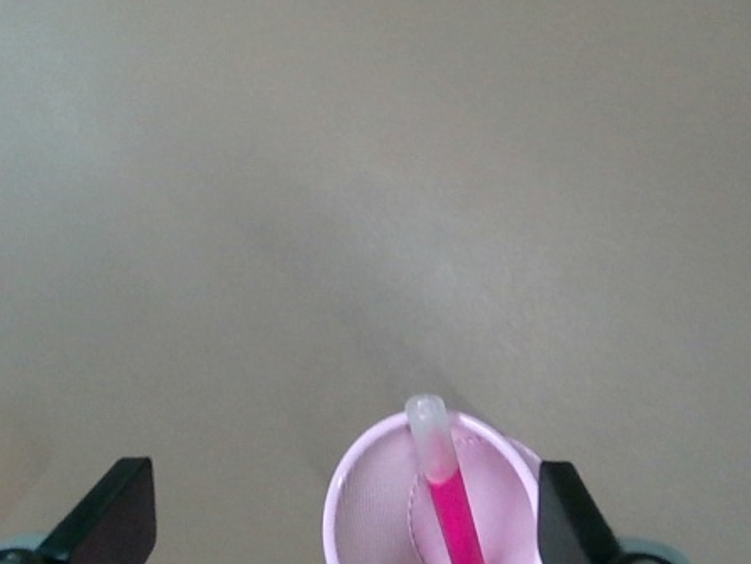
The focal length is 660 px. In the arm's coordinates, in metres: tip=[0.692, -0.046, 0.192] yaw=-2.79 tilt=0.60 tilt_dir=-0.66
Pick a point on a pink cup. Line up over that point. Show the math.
Pink cup: at (386, 553)
Spot straight below the gripper: (468, 511)
Error right in the picture ≈ -0.045 m
Error up in the picture ≈ -0.016 m
Picture right, in the arm's axes = (cos(yaw), sin(yaw)) = (cos(-2.79), sin(-2.79)) = (-0.939, -0.344)
Picture up, in the arm's axes = (-sin(yaw), cos(yaw)) = (0.344, -0.939)
Move = error right * picture right + error up * picture up = -0.045 * (-0.939, -0.344) + (-0.016) * (0.344, -0.939) = (0.037, 0.031) m
Target = tip + move = (0.692, -0.046) + (0.037, 0.031) = (0.729, -0.015) m
Length of the move = sqrt(0.037^2 + 0.031^2) = 0.048 m
Already lined up (within 0.02 m)? 0.048 >= 0.02, so no
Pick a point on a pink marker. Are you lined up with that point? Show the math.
Pink marker: at (430, 423)
Spot straight below the gripper: (468, 511)
Error right in the picture ≈ -0.001 m
Error up in the picture ≈ 0.029 m
Picture right, in the arm's axes = (cos(yaw), sin(yaw)) = (cos(-2.79), sin(-2.79)) = (-0.939, -0.344)
Picture up, in the arm's axes = (-sin(yaw), cos(yaw)) = (0.344, -0.939)
Move = error right * picture right + error up * picture up = -0.001 * (-0.939, -0.344) + 0.029 * (0.344, -0.939) = (0.011, -0.027) m
Target = tip + move = (0.692, -0.046) + (0.011, -0.027) = (0.703, -0.073) m
Length of the move = sqrt(0.011^2 + (-0.027)^2) = 0.029 m
Lined up (within 0.02 m)? 0.029 >= 0.02, so no
